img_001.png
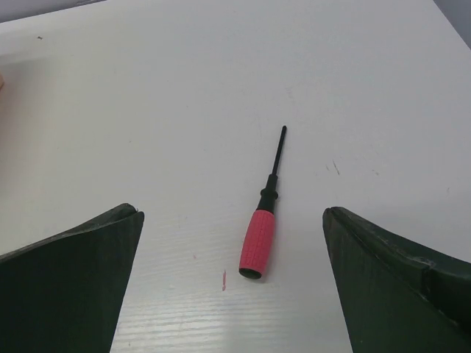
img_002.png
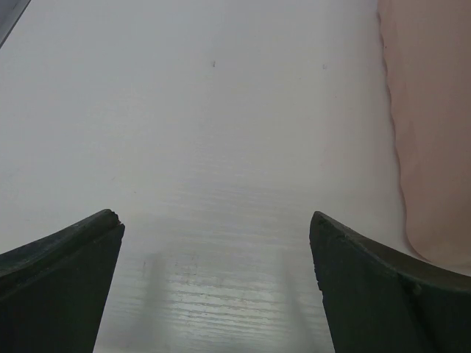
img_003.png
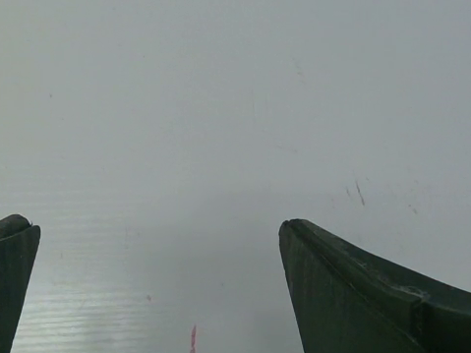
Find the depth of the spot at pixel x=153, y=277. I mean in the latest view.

25.1 cm.

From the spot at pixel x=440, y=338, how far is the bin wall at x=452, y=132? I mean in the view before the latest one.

12.6 cm.

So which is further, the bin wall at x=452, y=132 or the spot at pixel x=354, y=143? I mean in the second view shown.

The spot at pixel x=354, y=143.

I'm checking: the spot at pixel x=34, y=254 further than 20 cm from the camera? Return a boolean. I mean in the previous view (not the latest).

False

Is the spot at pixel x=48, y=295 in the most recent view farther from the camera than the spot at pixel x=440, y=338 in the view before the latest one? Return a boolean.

True

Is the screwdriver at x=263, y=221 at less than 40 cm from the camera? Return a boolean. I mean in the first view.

True

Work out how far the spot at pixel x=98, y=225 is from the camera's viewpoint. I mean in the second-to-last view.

11.8 cm.

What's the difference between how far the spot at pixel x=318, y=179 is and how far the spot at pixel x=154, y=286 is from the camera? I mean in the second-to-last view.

3.5 cm.

